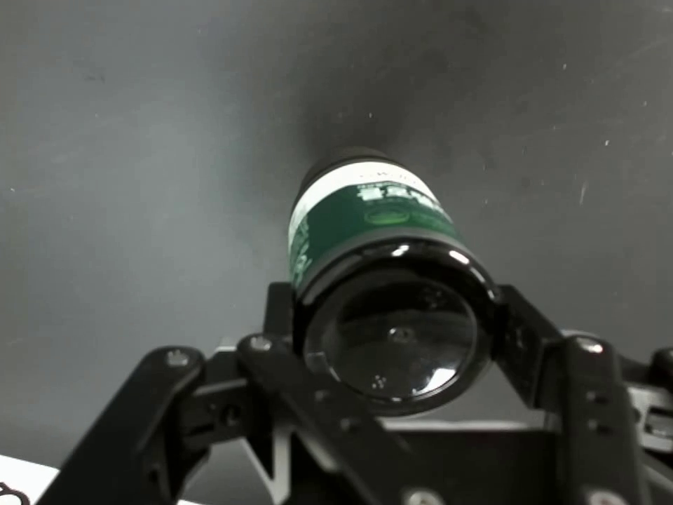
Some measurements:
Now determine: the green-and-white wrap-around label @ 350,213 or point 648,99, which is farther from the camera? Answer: Point 648,99
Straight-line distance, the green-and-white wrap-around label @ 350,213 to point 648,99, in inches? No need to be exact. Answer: 11 inches
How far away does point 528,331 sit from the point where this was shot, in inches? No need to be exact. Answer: 5 inches
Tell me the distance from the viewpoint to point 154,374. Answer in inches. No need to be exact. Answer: 4 inches
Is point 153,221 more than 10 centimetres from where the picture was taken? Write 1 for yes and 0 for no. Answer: 1
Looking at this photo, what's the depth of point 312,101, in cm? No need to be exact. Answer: 31 centimetres
